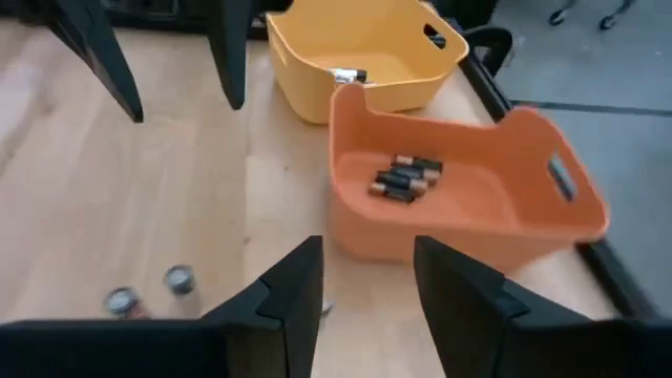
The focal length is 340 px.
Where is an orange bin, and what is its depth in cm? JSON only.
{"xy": [496, 210], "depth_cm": 32.5}
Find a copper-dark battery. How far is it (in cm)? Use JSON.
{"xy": [124, 306], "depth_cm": 17.7}
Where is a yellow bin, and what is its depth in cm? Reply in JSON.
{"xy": [362, 35], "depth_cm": 44.2}
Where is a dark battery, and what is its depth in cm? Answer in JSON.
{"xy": [410, 161], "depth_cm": 32.8}
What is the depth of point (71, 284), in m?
0.223
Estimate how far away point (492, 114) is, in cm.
42.3
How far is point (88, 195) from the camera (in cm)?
26.6
